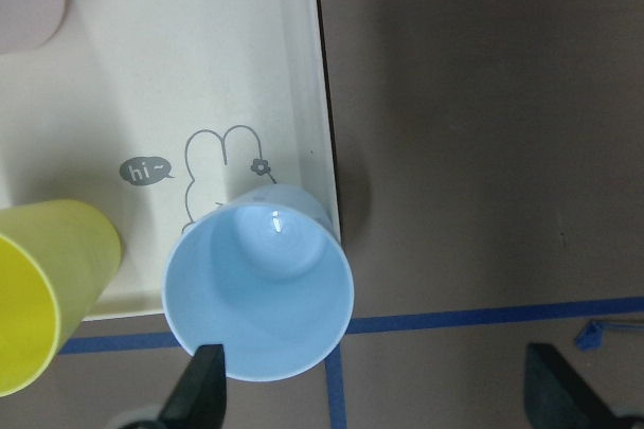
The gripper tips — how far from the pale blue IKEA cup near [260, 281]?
4.8 inches
